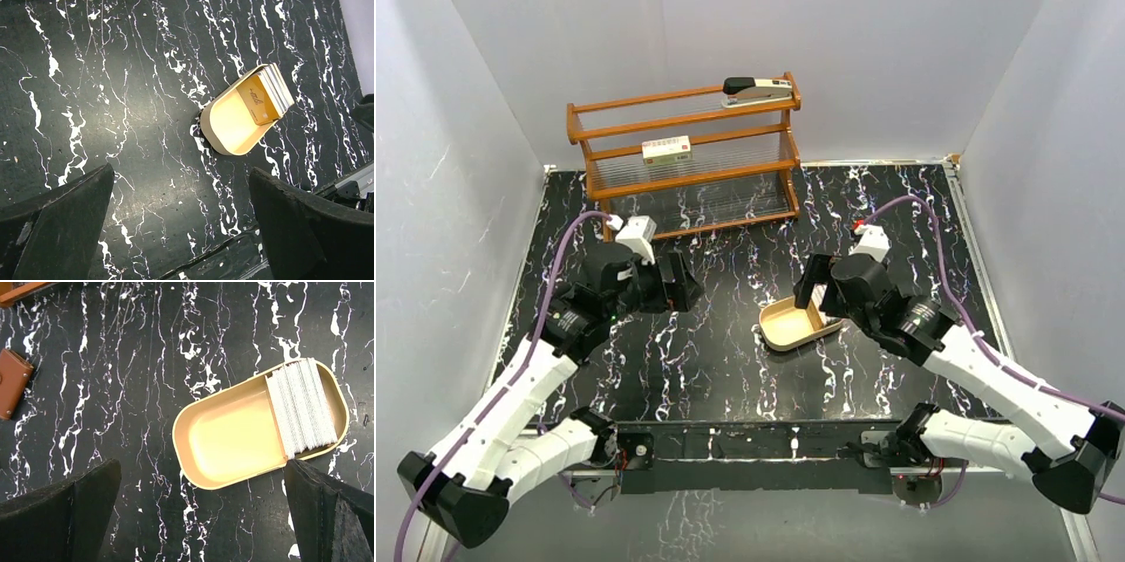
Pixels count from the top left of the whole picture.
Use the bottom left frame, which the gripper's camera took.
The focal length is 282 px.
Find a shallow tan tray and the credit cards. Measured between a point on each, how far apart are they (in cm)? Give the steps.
Shallow tan tray: pixel (224, 440), depth ≈ 35.3 cm
Credit cards: pixel (304, 407), depth ≈ 26.8 cm
Gap across the image ≈ 8.1 cm
Depth gap = 35.3 - 26.8 = 8.5 cm
Distance = sqrt(gap across the image^2 + depth gap^2) = sqrt(8.1^2 + 8.5^2) = 11.7 cm
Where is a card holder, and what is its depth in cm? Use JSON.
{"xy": [8, 383], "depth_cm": 47.5}
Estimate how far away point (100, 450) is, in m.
0.420
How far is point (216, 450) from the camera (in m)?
0.356
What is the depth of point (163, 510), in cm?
37.9
